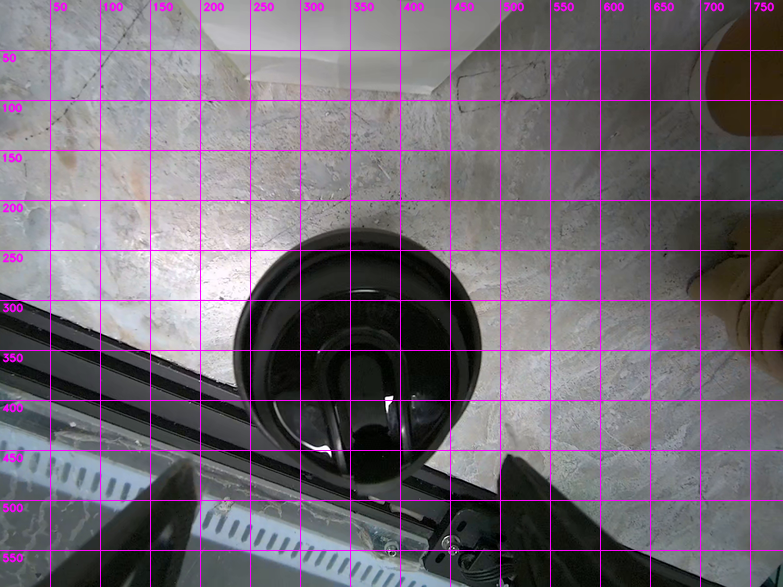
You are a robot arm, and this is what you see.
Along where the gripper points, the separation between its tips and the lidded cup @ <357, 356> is 0.02m.
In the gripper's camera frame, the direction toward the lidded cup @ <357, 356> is up.
